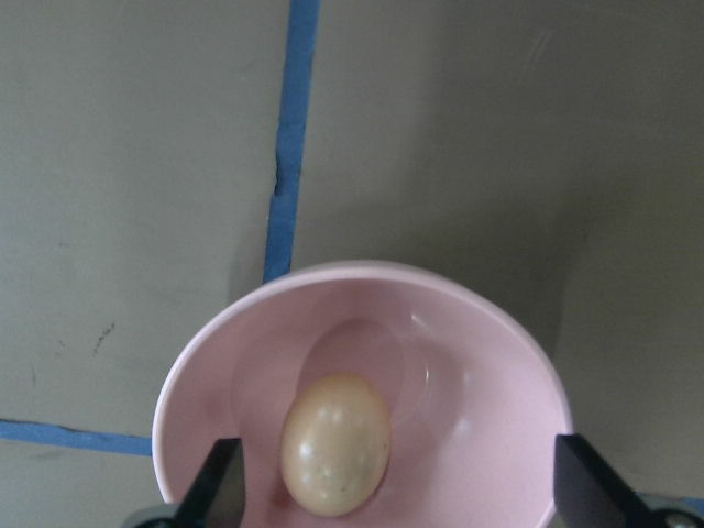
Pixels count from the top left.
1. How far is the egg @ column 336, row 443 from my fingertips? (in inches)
1.6
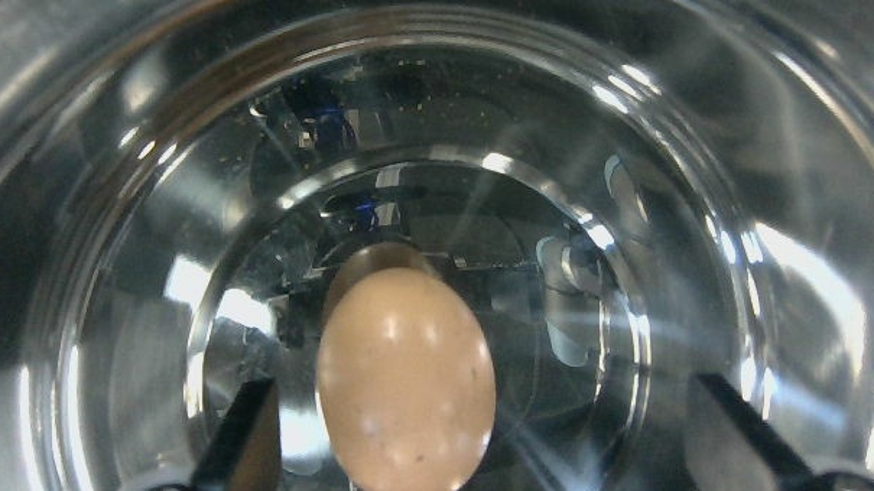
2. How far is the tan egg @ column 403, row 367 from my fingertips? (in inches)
0.9
